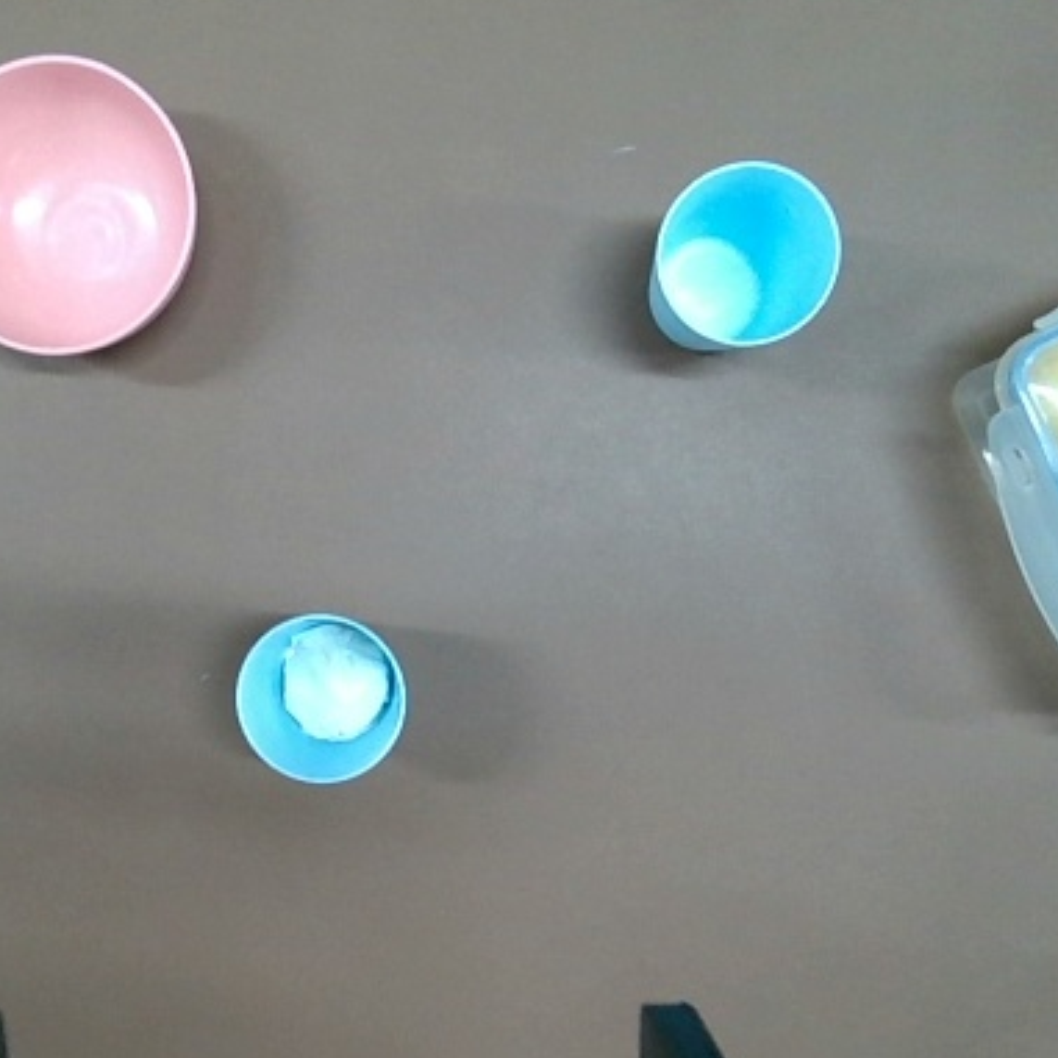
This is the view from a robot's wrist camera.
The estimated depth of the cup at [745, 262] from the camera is 52.6 cm.
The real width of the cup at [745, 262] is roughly 8.8 cm.
